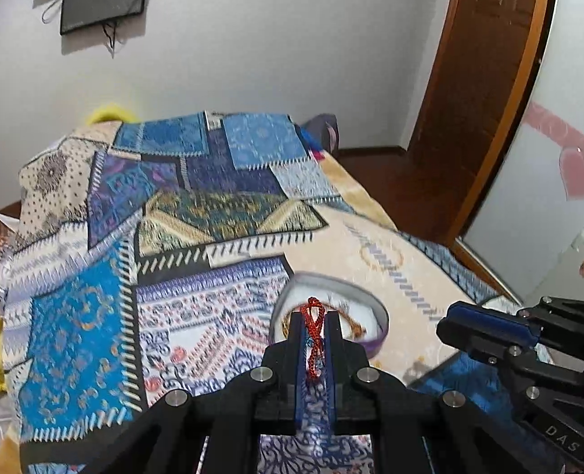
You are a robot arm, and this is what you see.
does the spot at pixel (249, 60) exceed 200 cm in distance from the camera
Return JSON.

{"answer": false}

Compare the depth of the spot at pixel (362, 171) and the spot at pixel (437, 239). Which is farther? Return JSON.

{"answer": "spot at pixel (362, 171)"}

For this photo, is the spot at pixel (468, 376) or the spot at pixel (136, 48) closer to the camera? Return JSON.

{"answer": "spot at pixel (468, 376)"}

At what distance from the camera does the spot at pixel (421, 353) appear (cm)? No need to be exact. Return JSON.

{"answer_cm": 21}

